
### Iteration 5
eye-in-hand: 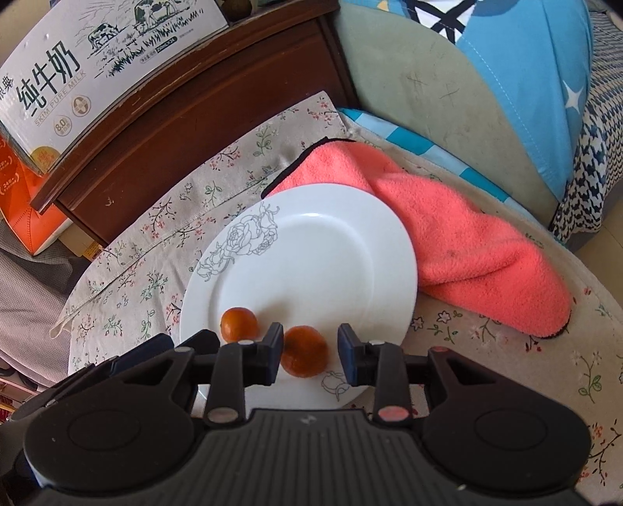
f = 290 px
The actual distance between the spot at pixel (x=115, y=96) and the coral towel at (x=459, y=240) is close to 0.424 m.
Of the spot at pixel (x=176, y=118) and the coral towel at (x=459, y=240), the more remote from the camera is the spot at pixel (x=176, y=118).

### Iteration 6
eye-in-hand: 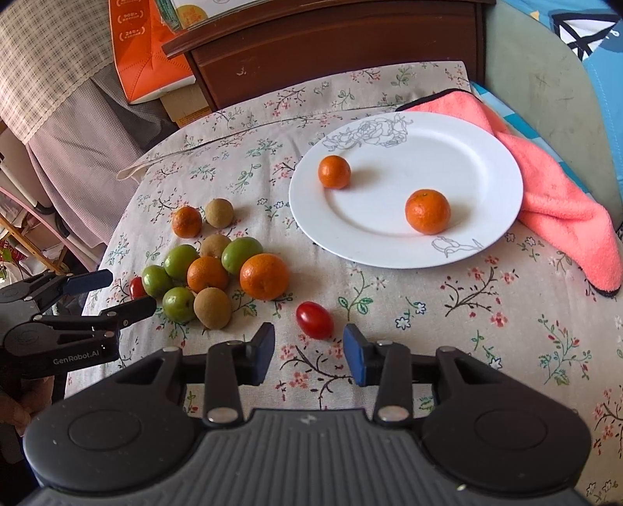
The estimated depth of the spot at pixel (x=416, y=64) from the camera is 0.324 m.

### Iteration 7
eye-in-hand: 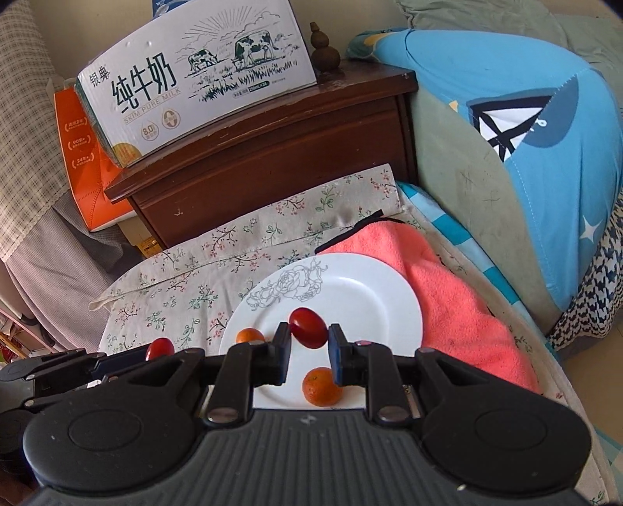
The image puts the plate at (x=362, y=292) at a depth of 0.288 m.
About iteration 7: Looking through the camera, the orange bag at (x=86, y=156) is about 0.448 m away.
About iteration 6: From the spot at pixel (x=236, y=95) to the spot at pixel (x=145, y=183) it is 0.194 m.

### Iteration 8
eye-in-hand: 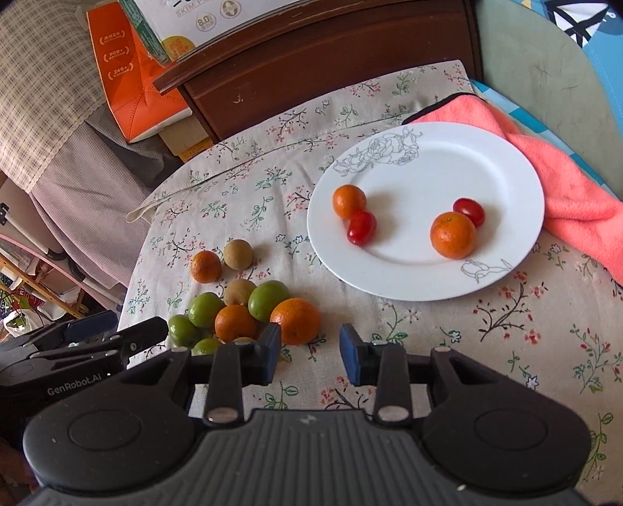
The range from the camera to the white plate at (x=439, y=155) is 0.243 m.
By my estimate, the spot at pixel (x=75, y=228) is 0.492 m from the camera.
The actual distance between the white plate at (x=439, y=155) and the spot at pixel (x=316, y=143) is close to 0.165 m.

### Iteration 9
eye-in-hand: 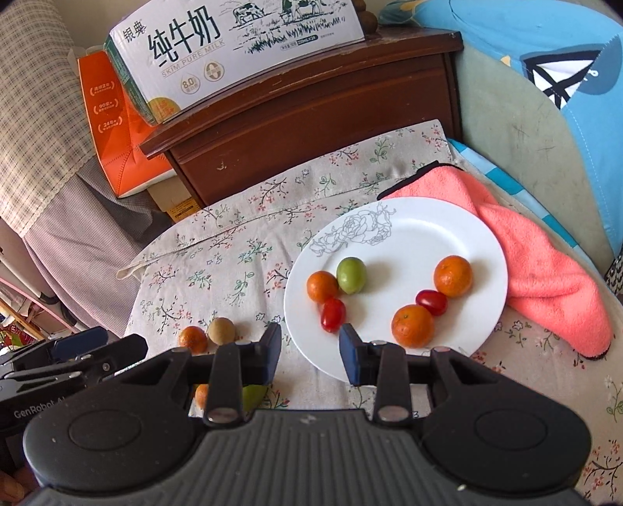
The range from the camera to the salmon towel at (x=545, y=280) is 0.170 m.
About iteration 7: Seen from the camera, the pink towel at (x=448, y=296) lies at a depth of 0.240 m.

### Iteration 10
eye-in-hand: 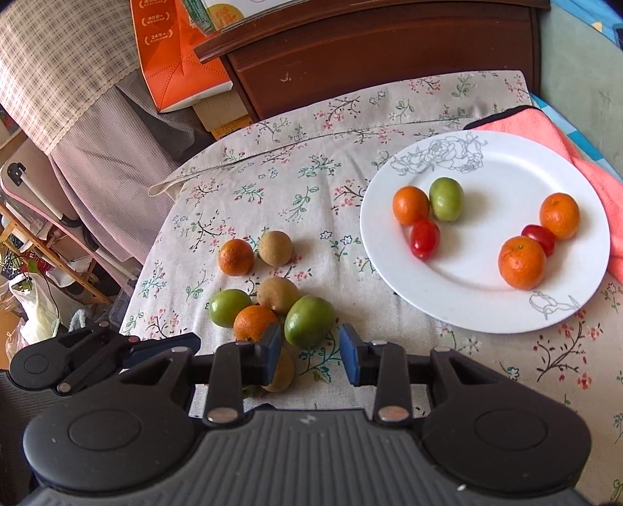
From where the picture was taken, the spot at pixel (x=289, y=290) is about 0.193 m away.
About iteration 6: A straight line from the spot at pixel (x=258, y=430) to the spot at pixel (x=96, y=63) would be 0.668 m long.
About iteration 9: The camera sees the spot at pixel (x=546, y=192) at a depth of 0.245 m.
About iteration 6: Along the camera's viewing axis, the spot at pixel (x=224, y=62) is 0.338 m out.
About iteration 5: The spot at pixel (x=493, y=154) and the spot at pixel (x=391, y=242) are 0.135 m apart.
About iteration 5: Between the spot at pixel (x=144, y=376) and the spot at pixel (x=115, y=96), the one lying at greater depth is the spot at pixel (x=115, y=96).
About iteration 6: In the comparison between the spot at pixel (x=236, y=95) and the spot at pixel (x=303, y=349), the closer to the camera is the spot at pixel (x=303, y=349).
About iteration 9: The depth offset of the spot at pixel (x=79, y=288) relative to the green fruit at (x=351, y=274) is 0.272 m.
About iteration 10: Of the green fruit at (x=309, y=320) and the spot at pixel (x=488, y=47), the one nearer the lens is the green fruit at (x=309, y=320).
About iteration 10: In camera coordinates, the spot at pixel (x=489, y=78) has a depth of 0.267 m.
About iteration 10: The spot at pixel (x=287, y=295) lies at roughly 0.191 m from the camera.
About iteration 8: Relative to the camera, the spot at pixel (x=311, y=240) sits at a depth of 0.235 m.
